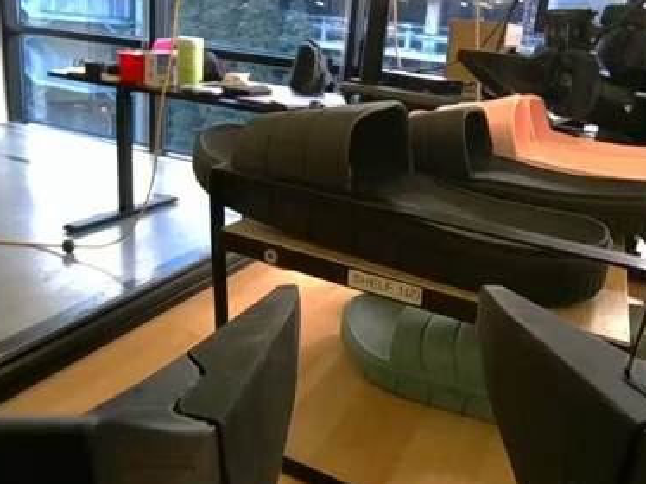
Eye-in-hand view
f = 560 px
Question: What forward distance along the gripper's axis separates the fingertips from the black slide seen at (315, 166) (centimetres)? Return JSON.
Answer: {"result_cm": 16.3}

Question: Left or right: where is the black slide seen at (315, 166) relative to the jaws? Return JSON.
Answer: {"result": "left"}

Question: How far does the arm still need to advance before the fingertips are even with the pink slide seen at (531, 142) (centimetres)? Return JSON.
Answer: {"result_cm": 32.9}

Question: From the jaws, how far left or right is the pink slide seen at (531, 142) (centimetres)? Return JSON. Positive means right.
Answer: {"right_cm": 13.4}

